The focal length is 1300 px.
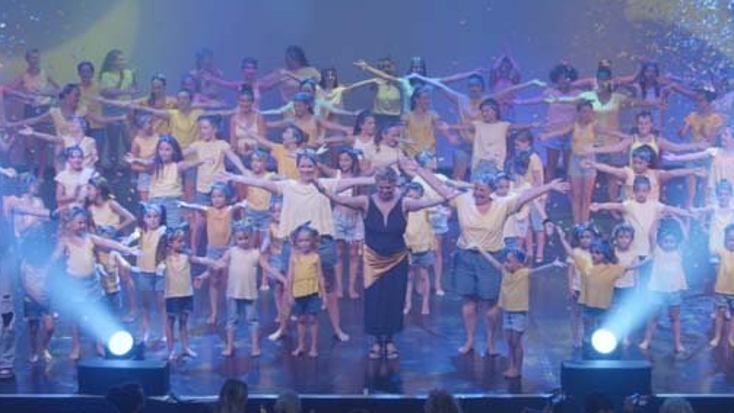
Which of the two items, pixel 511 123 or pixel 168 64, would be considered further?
pixel 168 64

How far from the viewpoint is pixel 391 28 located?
17804 millimetres

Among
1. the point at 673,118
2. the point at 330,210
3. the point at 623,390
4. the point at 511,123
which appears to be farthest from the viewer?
the point at 673,118

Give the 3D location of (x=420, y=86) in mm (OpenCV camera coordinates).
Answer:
(594, -1315, 14242)

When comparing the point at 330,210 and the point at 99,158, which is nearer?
the point at 330,210

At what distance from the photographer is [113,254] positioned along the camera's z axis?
34.9 feet

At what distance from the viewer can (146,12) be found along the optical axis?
17.9 meters

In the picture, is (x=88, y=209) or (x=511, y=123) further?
(x=511, y=123)

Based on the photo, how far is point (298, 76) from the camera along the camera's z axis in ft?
49.1

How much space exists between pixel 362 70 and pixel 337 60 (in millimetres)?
368

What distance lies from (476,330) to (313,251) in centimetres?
186

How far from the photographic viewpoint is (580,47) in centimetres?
1772

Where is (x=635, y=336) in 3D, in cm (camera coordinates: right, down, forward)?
(240, 116, 1155)

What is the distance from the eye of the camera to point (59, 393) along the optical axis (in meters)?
10.1

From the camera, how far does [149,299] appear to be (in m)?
11.6

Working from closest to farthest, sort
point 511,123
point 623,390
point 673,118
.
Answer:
1. point 623,390
2. point 511,123
3. point 673,118

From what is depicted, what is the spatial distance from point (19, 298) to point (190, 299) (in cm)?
287

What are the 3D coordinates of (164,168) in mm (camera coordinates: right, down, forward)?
(-1883, -353, 12132)

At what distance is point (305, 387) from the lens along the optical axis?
33.5 feet

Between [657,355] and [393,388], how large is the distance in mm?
2448

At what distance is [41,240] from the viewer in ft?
34.4

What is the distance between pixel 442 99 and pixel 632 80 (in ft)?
12.9

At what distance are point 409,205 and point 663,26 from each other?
836cm
